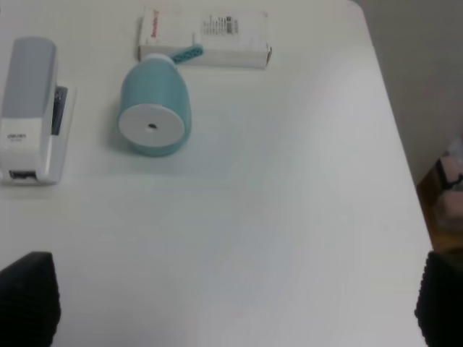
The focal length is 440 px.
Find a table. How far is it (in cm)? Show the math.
Position in the image: (289, 203)
Edge pixels: (63, 173), (410, 173)
Span in pixels = 410 - 63 = 347 px
Real span: about 35.5 cm
Depth = focal length * real span / span in pixels = 440 * 35.5 / 347 = 45.0 cm
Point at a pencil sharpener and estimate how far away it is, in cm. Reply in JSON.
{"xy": [153, 109], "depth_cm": 38.0}
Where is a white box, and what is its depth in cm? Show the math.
Position in the image: (206, 36)
Edge pixels: (139, 34), (269, 40)
Span in pixels = sqrt((269 - 139)^2 + (40 - 34)^2) = 130 px
Real span: about 15.1 cm
Depth = focal length * real span / span in pixels = 440 * 15.1 / 130 = 51.1 cm
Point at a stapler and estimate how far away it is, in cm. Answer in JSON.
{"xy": [30, 109], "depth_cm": 39.1}
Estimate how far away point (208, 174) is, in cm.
44.6
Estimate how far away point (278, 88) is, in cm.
52.7
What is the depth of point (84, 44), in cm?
53.8
